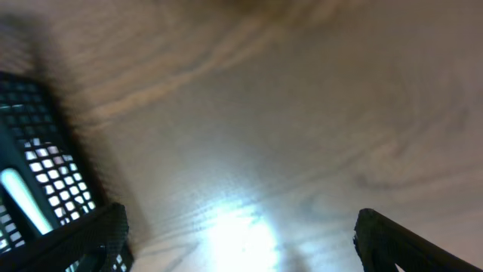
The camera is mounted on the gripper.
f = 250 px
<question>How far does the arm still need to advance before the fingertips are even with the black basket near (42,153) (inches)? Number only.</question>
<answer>5.5</answer>
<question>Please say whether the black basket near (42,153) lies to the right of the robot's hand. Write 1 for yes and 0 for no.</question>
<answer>0</answer>
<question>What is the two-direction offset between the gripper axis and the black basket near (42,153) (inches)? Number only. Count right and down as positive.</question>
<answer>(-7.8, 1.9)</answer>
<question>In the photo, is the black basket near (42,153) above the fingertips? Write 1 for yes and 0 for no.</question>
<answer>1</answer>
